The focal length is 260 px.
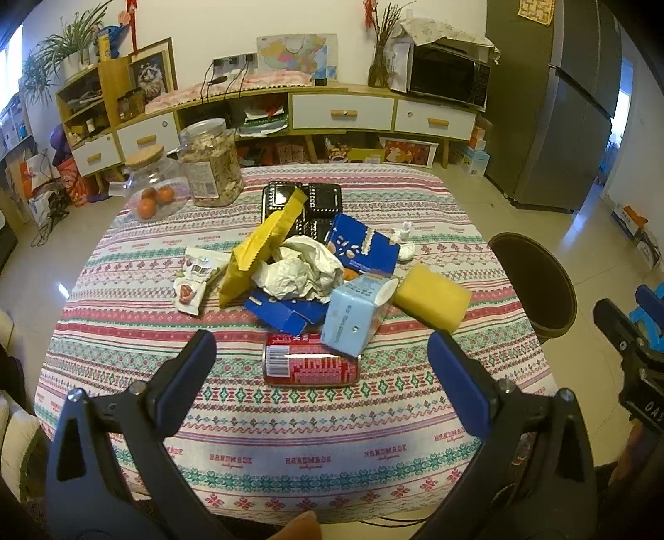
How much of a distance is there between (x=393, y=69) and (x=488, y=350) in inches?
49.52

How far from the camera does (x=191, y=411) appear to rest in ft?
0.65

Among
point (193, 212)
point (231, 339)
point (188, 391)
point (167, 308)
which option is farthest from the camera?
point (193, 212)

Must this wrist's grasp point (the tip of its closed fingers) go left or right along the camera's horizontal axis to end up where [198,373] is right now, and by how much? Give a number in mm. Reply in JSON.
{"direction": "left", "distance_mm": 49}

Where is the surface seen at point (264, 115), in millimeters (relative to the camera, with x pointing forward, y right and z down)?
(1012, -256, -668)

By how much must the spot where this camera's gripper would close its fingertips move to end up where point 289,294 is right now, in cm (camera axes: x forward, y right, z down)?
(11.4, -3.0, -0.3)

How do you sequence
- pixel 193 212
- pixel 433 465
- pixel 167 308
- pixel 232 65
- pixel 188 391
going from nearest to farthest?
1. pixel 188 391
2. pixel 433 465
3. pixel 167 308
4. pixel 193 212
5. pixel 232 65

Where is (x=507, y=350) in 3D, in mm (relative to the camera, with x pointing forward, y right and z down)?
(245, 236, 112)

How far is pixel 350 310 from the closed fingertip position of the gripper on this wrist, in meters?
0.06

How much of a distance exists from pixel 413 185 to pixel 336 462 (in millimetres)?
500

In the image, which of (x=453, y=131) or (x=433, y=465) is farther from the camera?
(x=453, y=131)

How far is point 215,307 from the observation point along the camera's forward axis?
0.949 ft

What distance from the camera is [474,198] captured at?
1080 millimetres

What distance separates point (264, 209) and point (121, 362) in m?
0.28

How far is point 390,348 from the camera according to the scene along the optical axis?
0.26 m

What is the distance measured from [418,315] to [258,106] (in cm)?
115.5

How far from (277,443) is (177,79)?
1574 millimetres

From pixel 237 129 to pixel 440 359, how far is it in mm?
1199

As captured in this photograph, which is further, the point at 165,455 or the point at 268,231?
the point at 268,231

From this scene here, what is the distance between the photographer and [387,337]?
10.63 inches

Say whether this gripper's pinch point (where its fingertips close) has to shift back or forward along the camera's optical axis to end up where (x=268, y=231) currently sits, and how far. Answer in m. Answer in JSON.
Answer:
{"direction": "forward", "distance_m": 0.098}

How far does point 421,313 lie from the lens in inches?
10.74

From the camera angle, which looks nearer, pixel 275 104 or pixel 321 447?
pixel 321 447

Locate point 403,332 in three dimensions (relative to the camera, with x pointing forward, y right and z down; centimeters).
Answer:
(27.3, 9.4, 8.0)

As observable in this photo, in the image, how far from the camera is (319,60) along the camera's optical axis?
39.97 inches

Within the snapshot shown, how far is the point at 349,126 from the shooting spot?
1060 millimetres

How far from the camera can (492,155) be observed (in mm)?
1146
